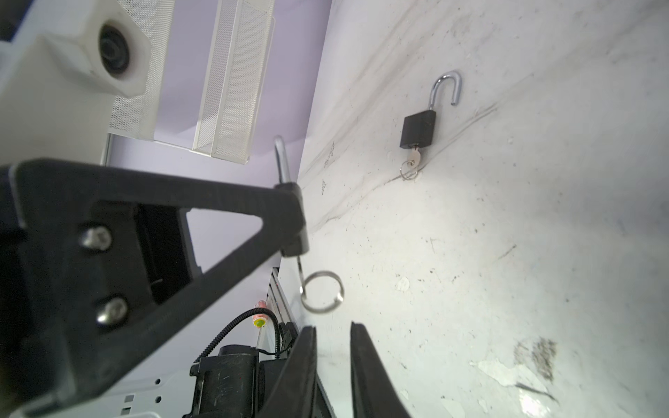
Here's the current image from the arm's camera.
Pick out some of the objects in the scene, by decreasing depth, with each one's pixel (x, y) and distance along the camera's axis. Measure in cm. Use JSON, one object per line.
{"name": "white mesh basket", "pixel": [225, 125], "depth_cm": 40.5}
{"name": "silver key", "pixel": [408, 169], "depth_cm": 23.2}
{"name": "black padlock", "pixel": [417, 130], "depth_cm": 21.3}

